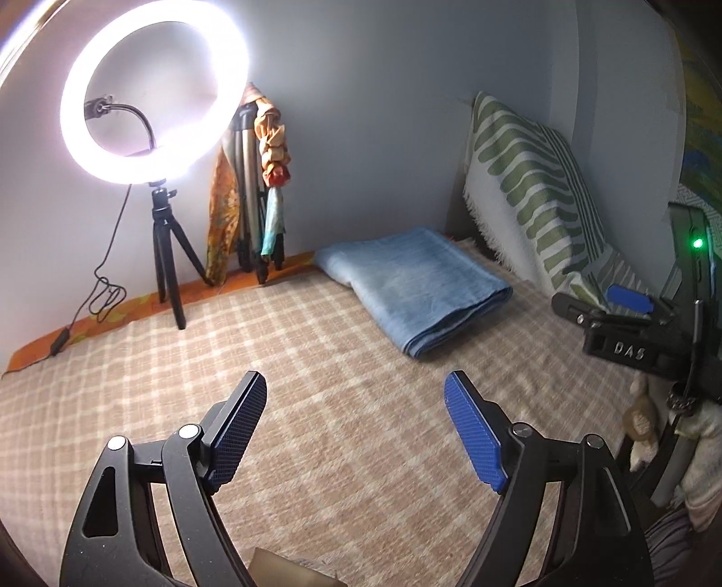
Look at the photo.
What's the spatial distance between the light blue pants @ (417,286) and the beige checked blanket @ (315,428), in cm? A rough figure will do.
25 centimetres
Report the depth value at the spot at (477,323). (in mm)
Looks like 408 millimetres.
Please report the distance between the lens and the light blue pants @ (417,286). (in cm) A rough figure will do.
The light blue pants @ (417,286) sits about 42 centimetres away.
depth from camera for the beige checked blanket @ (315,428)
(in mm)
Roughly 261 millimetres from the viewpoint.
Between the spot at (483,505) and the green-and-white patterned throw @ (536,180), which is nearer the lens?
the spot at (483,505)
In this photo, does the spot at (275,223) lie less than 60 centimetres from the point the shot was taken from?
yes
